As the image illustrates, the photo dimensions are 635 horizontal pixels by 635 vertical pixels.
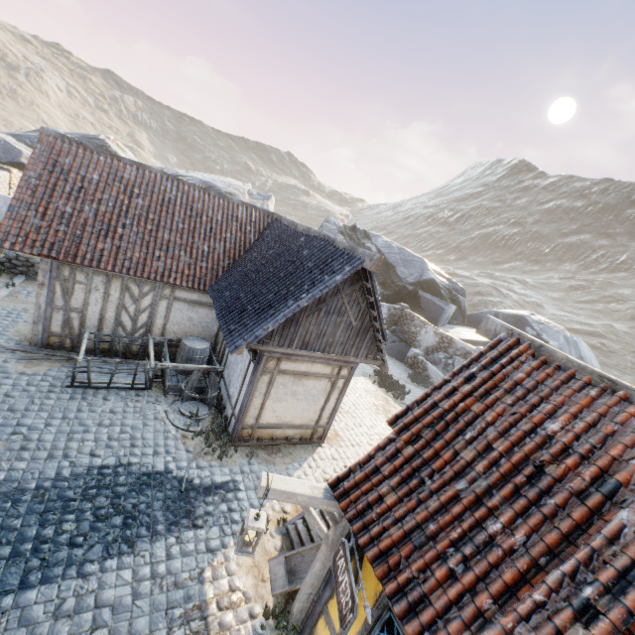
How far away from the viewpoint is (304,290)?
774 cm

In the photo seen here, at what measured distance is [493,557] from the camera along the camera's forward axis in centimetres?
339

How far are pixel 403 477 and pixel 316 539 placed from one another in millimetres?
3613

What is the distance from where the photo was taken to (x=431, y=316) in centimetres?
2341

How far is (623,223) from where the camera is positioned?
2926 inches

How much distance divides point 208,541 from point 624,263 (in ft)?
299

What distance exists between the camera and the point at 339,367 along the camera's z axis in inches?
363

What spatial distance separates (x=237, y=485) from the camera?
7613 mm

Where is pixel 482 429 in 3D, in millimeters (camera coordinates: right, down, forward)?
(2250, 1520, 4324)

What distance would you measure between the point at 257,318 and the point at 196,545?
473cm

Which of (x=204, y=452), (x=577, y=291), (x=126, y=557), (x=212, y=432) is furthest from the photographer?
(x=577, y=291)

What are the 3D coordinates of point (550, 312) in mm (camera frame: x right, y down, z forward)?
(35198, -826, 48031)

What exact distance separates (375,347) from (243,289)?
434 centimetres

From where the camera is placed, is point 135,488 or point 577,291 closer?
point 135,488

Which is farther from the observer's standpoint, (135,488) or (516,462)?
(135,488)

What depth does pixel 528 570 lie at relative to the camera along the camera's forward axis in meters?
3.25

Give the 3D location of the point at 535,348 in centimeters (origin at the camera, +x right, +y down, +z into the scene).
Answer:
(333, 48, 485)

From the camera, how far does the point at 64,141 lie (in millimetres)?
9938

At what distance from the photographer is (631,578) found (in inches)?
111

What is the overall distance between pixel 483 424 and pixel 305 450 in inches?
252

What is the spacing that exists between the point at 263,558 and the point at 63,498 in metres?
3.97

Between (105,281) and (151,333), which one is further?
(151,333)

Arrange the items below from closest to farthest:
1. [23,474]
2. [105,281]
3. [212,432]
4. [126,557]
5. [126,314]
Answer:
[126,557] < [23,474] < [212,432] < [105,281] < [126,314]
